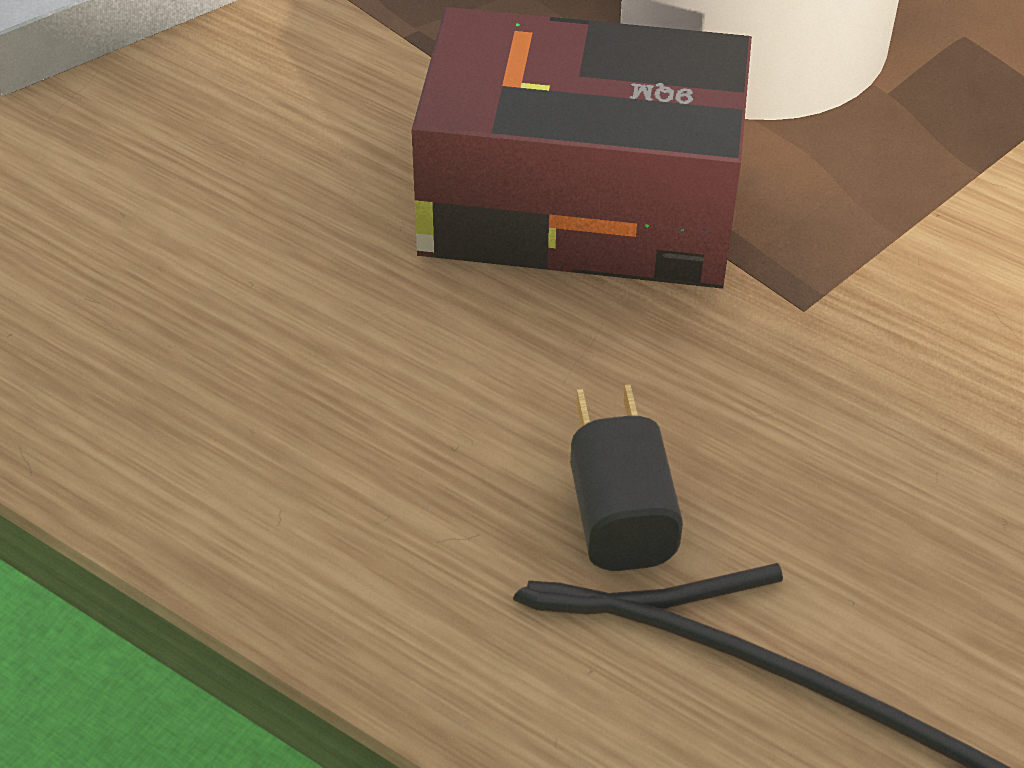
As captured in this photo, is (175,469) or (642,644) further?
(175,469)

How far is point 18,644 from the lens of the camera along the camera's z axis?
4.217 ft

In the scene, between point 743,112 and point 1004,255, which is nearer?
point 743,112

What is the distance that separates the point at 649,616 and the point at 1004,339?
14.3 centimetres

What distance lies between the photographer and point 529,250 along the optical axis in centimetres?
51.1

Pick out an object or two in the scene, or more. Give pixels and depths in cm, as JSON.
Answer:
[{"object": "box", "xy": [580, 146], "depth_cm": 47.9}]

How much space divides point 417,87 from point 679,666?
22.7cm

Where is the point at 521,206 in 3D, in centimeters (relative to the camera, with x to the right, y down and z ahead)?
(0.3, -5.0, 49.8)

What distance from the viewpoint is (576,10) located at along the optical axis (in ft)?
1.960

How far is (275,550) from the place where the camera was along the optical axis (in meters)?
0.451

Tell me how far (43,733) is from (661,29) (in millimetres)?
885

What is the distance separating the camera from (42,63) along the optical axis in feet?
1.858

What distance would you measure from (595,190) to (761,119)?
9.5 cm

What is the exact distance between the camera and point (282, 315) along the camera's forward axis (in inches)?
19.87

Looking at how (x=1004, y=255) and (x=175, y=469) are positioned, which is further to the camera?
(x=1004, y=255)

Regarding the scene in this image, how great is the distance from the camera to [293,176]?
543 millimetres

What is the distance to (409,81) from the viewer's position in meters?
0.573

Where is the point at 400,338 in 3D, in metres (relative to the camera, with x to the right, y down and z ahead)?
(-0.031, -0.013, 0.499)
